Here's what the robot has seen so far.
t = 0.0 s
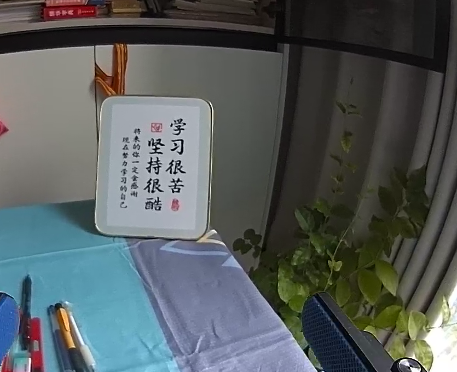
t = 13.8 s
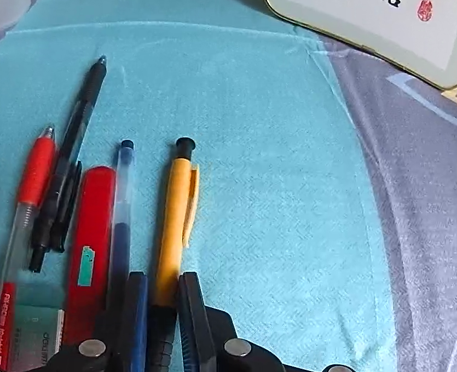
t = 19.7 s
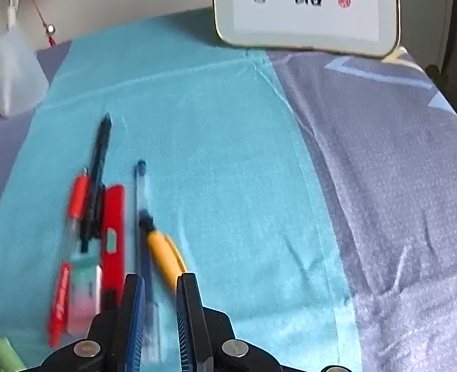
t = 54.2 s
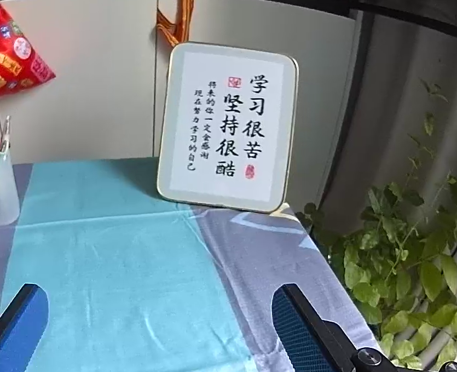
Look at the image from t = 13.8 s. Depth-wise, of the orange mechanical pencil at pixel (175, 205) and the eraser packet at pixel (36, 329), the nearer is the eraser packet.
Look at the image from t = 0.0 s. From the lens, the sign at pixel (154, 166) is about 55 centimetres away.
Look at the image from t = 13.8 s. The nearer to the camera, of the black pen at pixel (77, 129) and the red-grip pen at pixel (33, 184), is the red-grip pen.
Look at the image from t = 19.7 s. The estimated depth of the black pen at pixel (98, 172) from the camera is 24 centimetres.
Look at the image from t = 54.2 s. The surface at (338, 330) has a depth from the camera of 9 centimetres.
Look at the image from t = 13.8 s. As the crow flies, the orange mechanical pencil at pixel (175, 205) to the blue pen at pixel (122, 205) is 2 centimetres.
